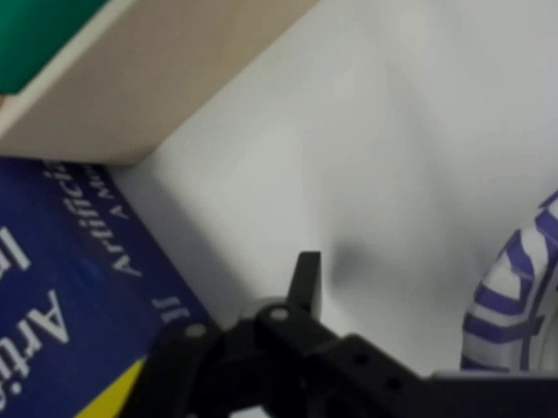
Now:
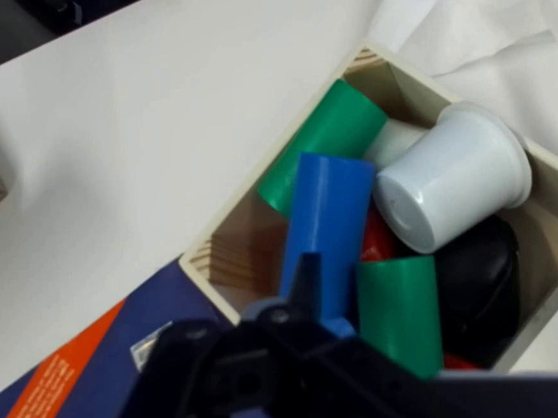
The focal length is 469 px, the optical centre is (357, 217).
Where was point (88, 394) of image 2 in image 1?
out of view
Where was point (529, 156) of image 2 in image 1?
out of view
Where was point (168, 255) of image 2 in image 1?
out of view
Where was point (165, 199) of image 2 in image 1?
out of view
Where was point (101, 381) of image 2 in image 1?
out of view
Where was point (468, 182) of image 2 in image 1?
out of view
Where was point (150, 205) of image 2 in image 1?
out of view
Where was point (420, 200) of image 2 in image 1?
out of view
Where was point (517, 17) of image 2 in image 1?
out of view
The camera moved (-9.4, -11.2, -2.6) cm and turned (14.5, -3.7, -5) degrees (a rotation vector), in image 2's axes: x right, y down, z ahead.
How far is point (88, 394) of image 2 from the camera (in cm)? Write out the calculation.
Same point in image 1: out of view, so can't triangulate
Estimated depth ≈ 22.6 cm
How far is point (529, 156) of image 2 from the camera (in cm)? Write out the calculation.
Same point in image 1: out of view, so can't triangulate
Estimated depth ≈ 18.0 cm
